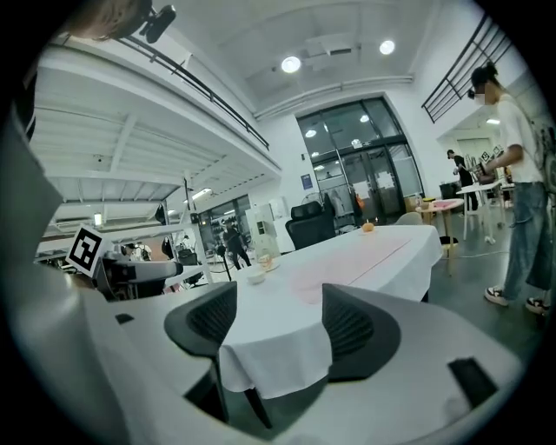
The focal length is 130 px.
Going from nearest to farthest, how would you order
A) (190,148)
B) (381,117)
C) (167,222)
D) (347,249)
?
(347,249)
(167,222)
(190,148)
(381,117)

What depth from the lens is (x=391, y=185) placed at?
11.673 feet

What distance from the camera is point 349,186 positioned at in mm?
3933

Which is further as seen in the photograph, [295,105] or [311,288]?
[295,105]

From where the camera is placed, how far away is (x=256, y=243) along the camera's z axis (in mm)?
4451

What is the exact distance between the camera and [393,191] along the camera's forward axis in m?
3.549

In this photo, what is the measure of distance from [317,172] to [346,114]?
2.677m

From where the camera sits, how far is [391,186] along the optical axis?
3.562 m

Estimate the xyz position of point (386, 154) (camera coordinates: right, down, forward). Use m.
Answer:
(3.727, -2.311, 3.529)

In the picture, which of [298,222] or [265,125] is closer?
[298,222]

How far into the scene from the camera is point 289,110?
13.411 feet

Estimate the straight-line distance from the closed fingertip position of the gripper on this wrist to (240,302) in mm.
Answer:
466

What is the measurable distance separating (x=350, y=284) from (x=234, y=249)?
11.746ft

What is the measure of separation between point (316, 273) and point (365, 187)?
4.477 metres

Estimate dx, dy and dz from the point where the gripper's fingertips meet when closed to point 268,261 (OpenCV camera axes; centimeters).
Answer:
(-6.2, 19.1, 65.2)

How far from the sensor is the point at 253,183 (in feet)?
15.595

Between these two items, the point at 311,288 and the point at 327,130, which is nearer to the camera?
the point at 311,288

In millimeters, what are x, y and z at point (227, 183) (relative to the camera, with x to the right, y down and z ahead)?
(-1903, -1328, 4473)

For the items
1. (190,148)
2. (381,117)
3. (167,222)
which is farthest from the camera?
(381,117)

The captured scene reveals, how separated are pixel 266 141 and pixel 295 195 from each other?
230.2 cm

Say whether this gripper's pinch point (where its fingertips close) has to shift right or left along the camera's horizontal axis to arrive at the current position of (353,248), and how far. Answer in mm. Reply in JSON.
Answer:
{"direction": "right", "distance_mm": 448}

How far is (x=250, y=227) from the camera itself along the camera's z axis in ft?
14.722

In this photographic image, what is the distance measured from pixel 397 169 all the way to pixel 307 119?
12.366 ft

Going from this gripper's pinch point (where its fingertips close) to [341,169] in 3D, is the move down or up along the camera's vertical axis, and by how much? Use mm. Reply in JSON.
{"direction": "up", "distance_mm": 1769}

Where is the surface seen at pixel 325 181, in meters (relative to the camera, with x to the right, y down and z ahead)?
(1.569, -1.341, 4.244)

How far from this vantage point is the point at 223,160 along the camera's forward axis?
2.740 metres

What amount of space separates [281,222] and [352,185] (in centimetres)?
266.4
